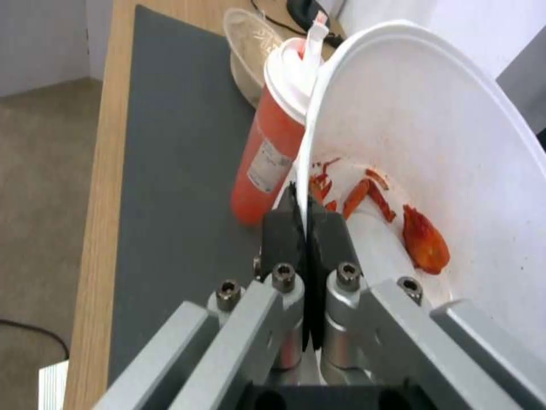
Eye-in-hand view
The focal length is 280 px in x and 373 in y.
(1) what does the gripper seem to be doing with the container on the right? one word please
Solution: gripping
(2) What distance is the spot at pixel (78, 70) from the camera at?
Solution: 128.8 centimetres
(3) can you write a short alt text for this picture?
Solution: a robot gripper at the rim of a white container with reddish-orange pieces of food inside, on a table with a dark grey mat.
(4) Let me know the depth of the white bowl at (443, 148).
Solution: 21.1 centimetres
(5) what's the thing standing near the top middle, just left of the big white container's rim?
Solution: a reddish bottle with a white cap
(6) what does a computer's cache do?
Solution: it keeps often-used data somewhere quick to reach so the computer doesn't have to fetch it from slower storage each time.
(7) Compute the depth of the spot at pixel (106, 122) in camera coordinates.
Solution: 40.4 centimetres
